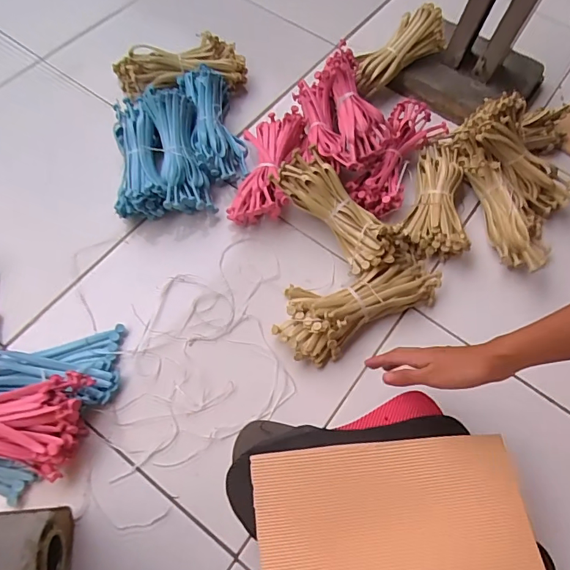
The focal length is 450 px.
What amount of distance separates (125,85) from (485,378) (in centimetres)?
72.9

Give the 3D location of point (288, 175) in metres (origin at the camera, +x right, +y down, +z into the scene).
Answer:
(0.005, -0.160, 0.652)

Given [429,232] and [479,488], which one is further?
[429,232]

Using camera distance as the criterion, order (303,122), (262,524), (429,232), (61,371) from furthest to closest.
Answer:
(303,122) → (429,232) → (61,371) → (262,524)

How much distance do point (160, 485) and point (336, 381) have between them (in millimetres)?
255

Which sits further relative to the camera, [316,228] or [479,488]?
[316,228]

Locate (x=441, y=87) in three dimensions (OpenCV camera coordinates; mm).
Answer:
(283, -355, 804)

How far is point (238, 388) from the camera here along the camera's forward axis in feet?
1.924

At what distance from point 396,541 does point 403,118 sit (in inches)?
24.15

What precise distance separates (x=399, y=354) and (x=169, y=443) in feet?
0.986

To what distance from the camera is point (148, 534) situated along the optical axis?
51.2cm

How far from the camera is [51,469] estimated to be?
0.510 meters

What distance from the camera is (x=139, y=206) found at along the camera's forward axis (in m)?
0.643

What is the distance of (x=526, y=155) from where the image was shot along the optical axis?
68.8cm

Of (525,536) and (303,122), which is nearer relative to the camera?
(525,536)

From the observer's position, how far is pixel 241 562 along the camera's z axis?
50.7cm

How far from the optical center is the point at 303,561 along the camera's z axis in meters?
0.422

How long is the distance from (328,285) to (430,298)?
0.148 m

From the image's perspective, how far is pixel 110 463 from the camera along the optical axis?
538 mm

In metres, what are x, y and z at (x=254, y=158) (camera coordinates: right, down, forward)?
(-0.052, -0.216, 0.762)

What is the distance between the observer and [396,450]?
1.518 feet

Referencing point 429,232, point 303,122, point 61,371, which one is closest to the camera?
point 61,371

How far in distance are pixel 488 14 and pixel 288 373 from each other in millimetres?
672
